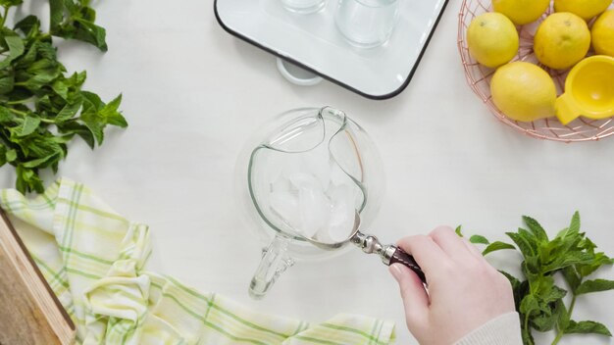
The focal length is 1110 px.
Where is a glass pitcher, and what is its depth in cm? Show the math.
Position in the image: (305, 187)
Endpoints: (252, 295), (342, 113)
Size in the image = √((342 - 252)² + (295 - 113)²) = 203 px
Actual size ≈ 21.0 cm
Depth = focal length × actual size / size in the image = 1110 × 21.0 / 203 = 114.8 cm
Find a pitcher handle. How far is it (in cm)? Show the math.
Position in the image: (271, 267)
Endpoints: (254, 298), (286, 237)
Size in the image = √((286 - 254)² + (298 - 237)²) = 69 px
Actual size ≈ 7.2 cm
Depth = focal length × actual size / size in the image = 1110 × 7.2 / 69 = 115.8 cm
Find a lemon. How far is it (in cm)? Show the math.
Position in the image: (523, 91)
Endpoints: (492, 75), (553, 107)
Size in the image = √((553 - 492)² + (107 - 75)²) = 69 px
Actual size ≈ 7.2 cm
Depth = focal length × actual size / size in the image = 1110 × 7.2 / 69 = 115.8 cm
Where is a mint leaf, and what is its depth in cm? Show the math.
Position in the image: (587, 327)
Endpoints: (567, 326), (611, 333)
Size in the image = √((611 - 567)² + (333 - 326)²) = 45 px
Actual size ≈ 4.9 cm
Depth = focal length × actual size / size in the image = 1110 × 4.9 / 45 = 120.9 cm
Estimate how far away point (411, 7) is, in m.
1.22
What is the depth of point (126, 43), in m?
1.25
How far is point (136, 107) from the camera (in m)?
1.25
